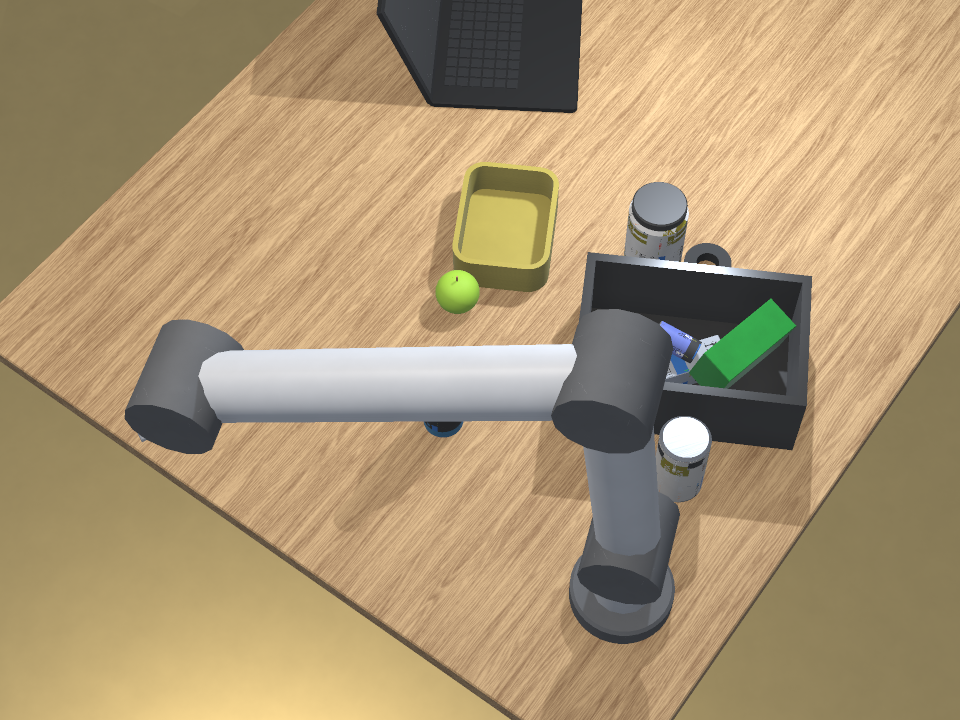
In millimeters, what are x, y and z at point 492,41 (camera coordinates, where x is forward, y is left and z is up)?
(2577, -19, 492)

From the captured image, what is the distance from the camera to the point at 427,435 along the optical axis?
2.24 meters

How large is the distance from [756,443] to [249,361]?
2.549 ft

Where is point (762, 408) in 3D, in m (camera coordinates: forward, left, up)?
(2.138, -0.362, -0.062)

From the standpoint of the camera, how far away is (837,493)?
296.2 centimetres

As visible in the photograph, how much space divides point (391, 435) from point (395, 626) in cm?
27.3

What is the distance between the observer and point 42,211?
3.29m

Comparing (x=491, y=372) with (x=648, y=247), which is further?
(x=648, y=247)

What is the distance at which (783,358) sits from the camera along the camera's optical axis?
2.29 m

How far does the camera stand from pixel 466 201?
7.818 feet

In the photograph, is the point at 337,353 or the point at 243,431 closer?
the point at 337,353

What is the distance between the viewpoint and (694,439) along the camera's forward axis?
6.865 feet

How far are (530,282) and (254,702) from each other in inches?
36.31

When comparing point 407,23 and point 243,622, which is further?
point 243,622

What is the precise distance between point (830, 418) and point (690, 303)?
0.803ft

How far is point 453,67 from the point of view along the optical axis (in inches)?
100.47

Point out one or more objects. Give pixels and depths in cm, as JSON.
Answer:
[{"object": "battery", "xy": [682, 343], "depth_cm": 221.8}, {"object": "bin", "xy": [506, 225], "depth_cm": 241.0}]

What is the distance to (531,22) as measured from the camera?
2.60 metres
